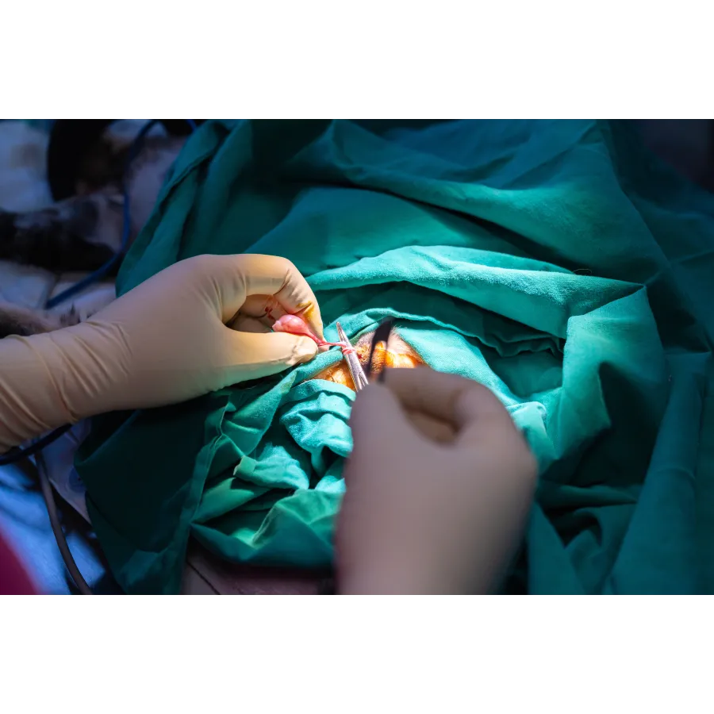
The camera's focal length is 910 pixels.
distance from camera to point 558,481? -> The depth is 49.2 cm.
More than 120 cm between the camera and the hemostat forceps at 352,360? Answer yes or no. -> No.
Kindly provide the distance between the hemostat forceps at 352,360 and point 18,573. -> Close to 22.0 cm.
How far from the camera would you say point 67,235 is? -> It's about 63.2 cm away.
What distance is the black cable at 59,528 from the camera at? -> About 51.4 cm.
